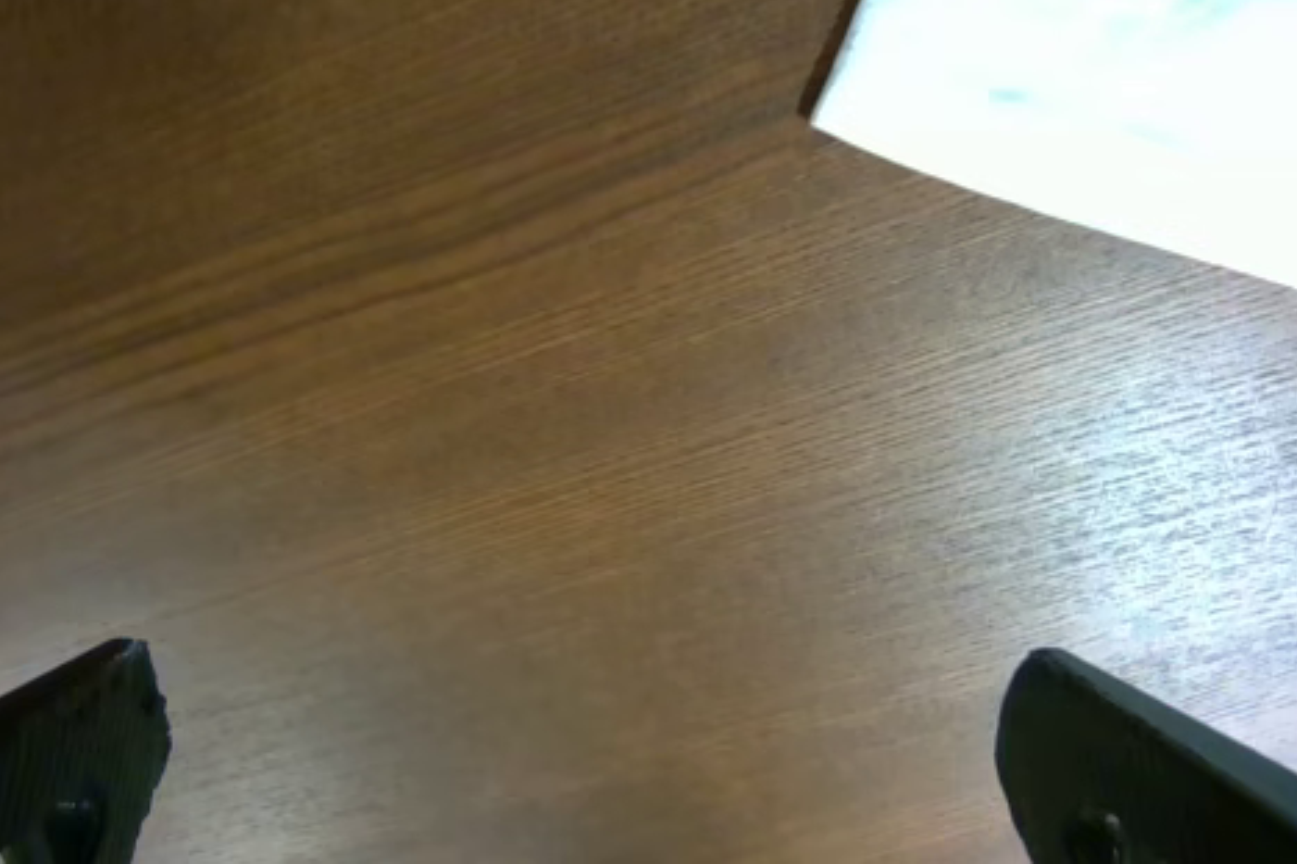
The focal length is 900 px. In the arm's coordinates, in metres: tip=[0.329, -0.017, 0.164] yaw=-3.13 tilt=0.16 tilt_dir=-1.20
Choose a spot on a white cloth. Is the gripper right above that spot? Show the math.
White cloth: pixel (1159, 48)
Going straight down, the gripper lands at: (618, 314)
Error right in the picture ≈ 0.139 m
Error up in the picture ≈ 0.073 m
Picture right, in the arm's axes = (cos(yaw), sin(yaw)) = (cos(-3.13), sin(-3.13)) = (-1.000, -0.012)
Picture up, in the arm's axes = (-sin(yaw), cos(yaw)) = (0.012, -1.000)
Move = error right * picture right + error up * picture up = 0.139 * (-1.000, -0.012) + 0.073 * (0.012, -1.000) = (-0.138, -0.075) m
New position = tip + move = (0.329, -0.017) + (-0.138, -0.075) = (0.191, -0.092) m
Length of the move = sqrt((-0.138)^2 + (-0.075)^2) = 0.157 m
Lined up (within 0.02 m)? 0.157 >= 0.02, so no
